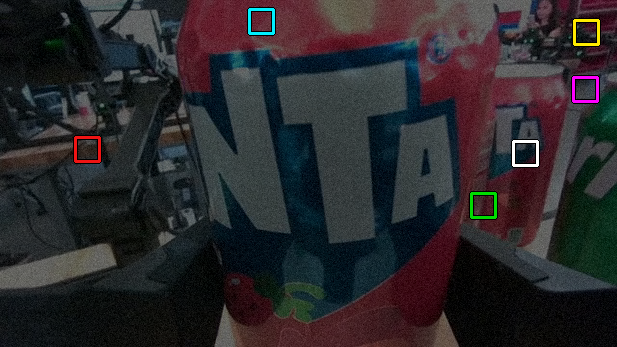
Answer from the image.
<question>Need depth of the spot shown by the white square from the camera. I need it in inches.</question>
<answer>From the viewpoint of this photo, the spot shown by the white square is 7.4 inches away.</answer>
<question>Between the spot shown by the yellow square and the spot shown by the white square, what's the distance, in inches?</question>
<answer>In the real scene, the spot shown by the yellow square and the spot shown by the white square are separated by 151.4 inches, point to point.</answer>
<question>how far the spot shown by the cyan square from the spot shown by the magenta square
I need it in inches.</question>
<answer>In the real scene, the spot shown by the cyan square and the spot shown by the magenta square are separated by 244.9 inches, point to point.</answer>
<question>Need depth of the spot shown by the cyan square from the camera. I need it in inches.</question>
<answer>The spot shown by the cyan square appears at a camera distance of 2.1 inches.</answer>
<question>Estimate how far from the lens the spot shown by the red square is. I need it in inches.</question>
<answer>Measured from the camera, the spot shown by the red square is 46.0 inches away.</answer>
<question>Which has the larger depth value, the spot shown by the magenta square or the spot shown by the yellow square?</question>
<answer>Comparing the spot shown by the magenta square with the spot shown by the yellow square, the object at greater depth is the spot shown by the magenta square.</answer>
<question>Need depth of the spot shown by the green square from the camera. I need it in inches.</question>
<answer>From the look of it, the spot shown by the green square is 8.1 inches from the camera.</answer>
